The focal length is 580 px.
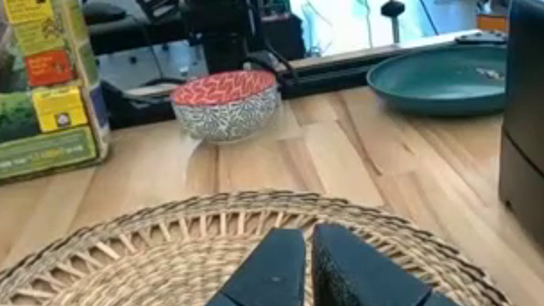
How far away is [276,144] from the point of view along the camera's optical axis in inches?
24.46

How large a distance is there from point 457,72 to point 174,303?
0.49 metres

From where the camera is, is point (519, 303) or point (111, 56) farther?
point (111, 56)

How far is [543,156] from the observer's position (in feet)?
1.21

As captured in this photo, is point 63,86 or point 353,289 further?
point 63,86

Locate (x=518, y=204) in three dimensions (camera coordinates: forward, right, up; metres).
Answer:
(0.419, 0.176, -0.037)

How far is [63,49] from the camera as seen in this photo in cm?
59.0

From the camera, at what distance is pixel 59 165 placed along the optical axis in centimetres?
63.5

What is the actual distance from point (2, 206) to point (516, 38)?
493 mm

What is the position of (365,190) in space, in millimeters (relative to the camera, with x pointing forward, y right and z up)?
(495, 79, -32)

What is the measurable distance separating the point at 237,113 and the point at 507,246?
12.90 inches

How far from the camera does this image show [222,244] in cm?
44.2

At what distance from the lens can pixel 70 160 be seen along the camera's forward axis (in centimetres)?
63.4

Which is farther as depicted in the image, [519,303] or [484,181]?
[484,181]

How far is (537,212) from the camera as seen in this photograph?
0.39 meters

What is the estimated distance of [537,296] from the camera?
1.137ft

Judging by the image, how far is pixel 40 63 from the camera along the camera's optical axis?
1.942 feet

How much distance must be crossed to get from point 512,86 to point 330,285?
1.181 ft

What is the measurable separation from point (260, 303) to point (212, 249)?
0.37 m

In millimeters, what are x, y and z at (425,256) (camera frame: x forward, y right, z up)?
(386, 101, -68)

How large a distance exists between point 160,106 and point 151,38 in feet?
1.41

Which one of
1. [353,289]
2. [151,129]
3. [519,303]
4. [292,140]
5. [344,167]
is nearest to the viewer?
[353,289]

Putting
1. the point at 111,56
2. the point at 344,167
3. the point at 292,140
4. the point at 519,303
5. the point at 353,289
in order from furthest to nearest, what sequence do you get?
1. the point at 111,56
2. the point at 292,140
3. the point at 344,167
4. the point at 519,303
5. the point at 353,289
